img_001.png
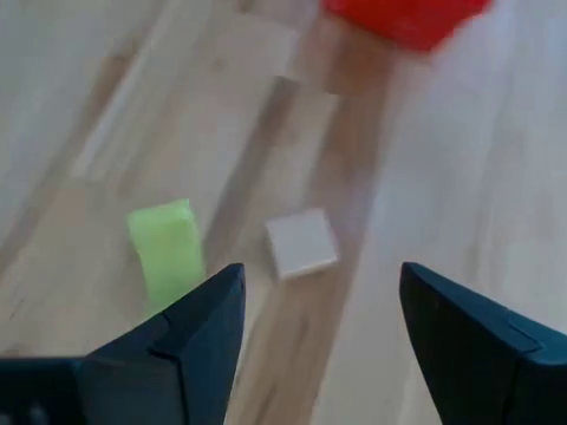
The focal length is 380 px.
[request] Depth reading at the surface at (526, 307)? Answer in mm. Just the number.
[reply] 223
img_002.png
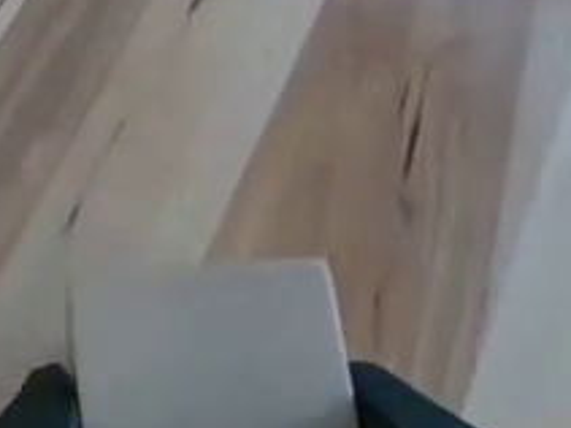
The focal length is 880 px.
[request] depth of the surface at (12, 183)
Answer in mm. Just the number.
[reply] 129
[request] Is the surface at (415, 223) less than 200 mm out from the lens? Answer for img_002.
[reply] yes
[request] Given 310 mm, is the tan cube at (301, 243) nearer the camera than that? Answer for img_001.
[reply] yes
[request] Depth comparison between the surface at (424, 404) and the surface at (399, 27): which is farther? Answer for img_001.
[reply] surface at (399, 27)
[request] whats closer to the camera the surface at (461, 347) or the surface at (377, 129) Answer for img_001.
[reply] surface at (461, 347)
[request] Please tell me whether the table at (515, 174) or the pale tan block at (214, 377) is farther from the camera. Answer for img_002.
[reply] table
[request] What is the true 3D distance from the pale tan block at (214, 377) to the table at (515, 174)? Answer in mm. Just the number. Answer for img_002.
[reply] 75
